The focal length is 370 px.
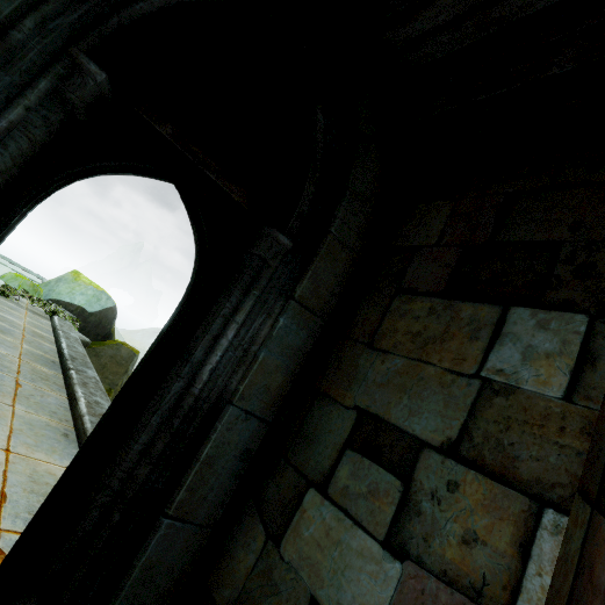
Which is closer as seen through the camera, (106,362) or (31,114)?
(31,114)

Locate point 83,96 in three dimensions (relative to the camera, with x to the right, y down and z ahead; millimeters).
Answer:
(-1052, -992, 1780)

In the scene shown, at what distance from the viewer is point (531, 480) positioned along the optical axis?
62.3 inches

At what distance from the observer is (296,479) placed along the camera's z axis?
244 centimetres

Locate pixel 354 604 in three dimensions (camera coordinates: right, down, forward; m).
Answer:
(0.25, 1.42, 1.82)

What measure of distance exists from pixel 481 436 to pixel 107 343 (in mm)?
18672

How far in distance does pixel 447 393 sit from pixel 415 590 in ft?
2.95

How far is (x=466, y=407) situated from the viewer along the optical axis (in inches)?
76.0

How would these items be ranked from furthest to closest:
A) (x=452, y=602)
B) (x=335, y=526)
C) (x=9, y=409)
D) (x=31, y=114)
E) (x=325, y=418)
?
(x=9, y=409) > (x=325, y=418) > (x=335, y=526) > (x=31, y=114) > (x=452, y=602)

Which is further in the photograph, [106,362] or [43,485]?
[106,362]

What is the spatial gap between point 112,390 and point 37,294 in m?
5.49

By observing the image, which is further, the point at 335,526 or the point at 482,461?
the point at 335,526

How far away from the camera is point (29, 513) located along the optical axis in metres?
3.18

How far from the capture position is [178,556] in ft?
7.21

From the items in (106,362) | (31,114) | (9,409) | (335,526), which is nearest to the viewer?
(31,114)

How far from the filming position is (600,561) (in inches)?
69.2

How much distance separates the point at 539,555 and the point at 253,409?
61.3 inches

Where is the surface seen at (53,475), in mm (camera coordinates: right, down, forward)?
(-2492, 1735, 3931)

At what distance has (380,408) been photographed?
2.29 metres

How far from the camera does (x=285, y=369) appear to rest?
97.6 inches

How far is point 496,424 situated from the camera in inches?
70.4

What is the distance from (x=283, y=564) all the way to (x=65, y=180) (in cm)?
242

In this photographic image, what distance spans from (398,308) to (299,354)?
30.6 inches
